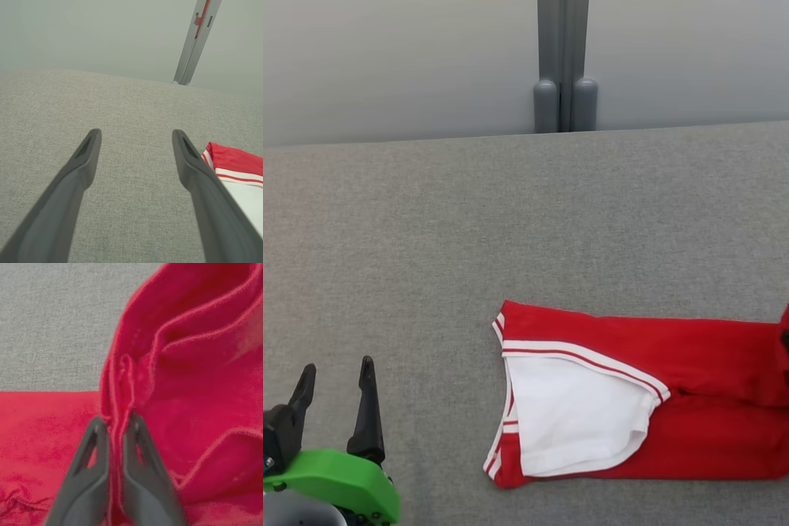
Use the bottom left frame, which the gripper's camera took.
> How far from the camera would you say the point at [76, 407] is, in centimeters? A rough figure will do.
about 22 centimeters
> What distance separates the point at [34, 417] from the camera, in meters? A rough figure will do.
about 0.22 meters
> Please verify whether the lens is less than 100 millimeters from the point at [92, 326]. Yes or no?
no
